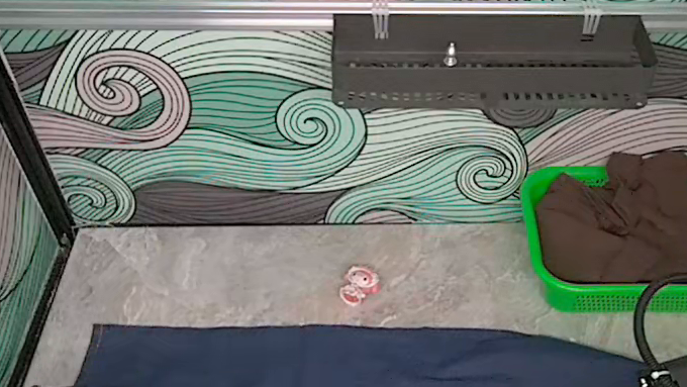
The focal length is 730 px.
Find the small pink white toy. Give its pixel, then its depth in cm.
(361, 281), 113.1 cm
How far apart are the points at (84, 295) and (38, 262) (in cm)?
12.3
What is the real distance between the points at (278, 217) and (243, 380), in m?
0.34
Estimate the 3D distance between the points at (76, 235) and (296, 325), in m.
0.44
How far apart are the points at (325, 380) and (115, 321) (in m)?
0.34
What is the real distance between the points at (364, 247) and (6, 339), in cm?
56.9
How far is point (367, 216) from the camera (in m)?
1.27
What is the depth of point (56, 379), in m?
1.04
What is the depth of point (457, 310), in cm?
114.1
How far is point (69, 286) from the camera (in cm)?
116.6
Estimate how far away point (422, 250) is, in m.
1.23
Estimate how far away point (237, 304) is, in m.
1.14
